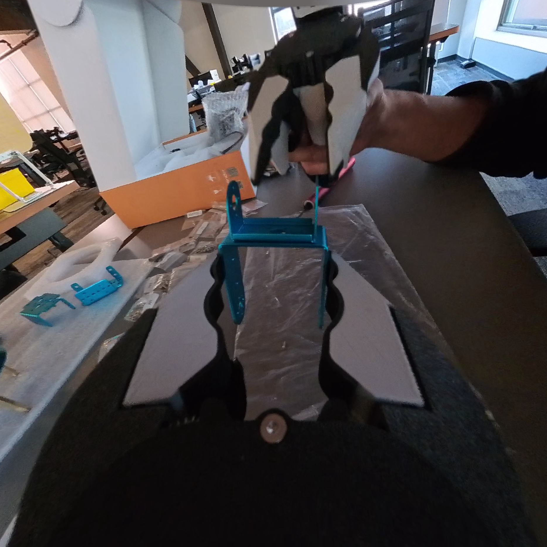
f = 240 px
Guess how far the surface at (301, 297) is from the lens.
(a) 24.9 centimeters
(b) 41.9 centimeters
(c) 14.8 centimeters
(a)
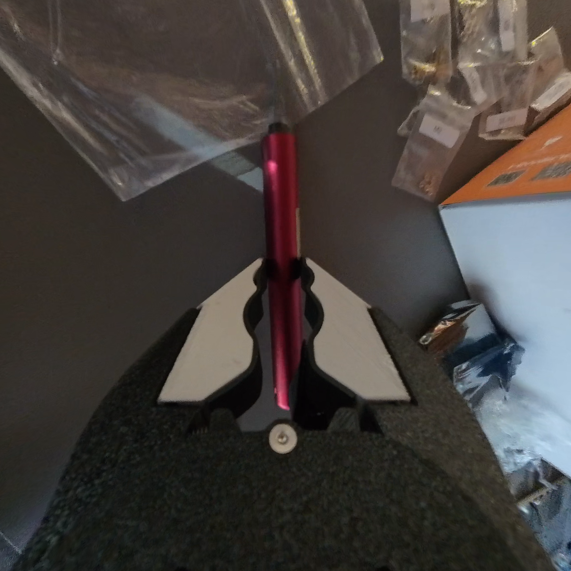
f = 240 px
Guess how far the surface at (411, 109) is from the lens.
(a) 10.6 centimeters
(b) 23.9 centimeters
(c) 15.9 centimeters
(c)
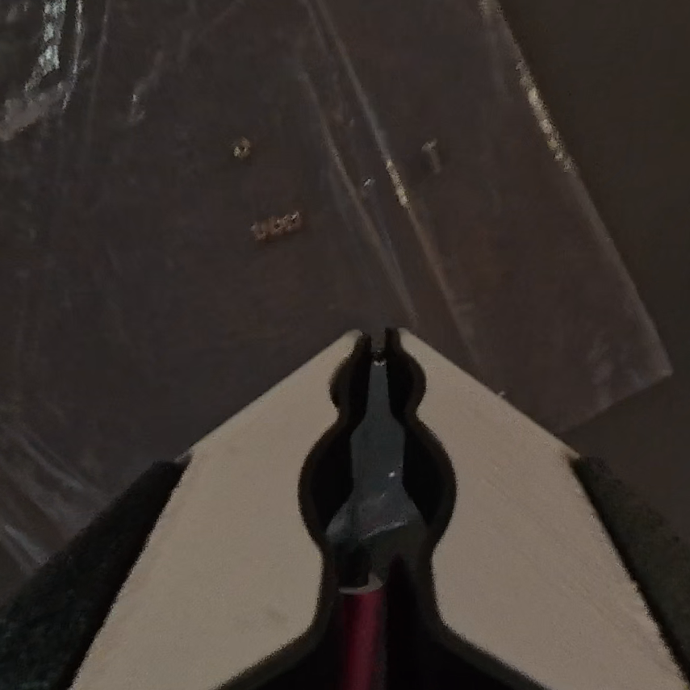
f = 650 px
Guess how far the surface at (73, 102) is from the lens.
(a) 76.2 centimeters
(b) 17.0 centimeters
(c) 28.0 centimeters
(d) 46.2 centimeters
(b)
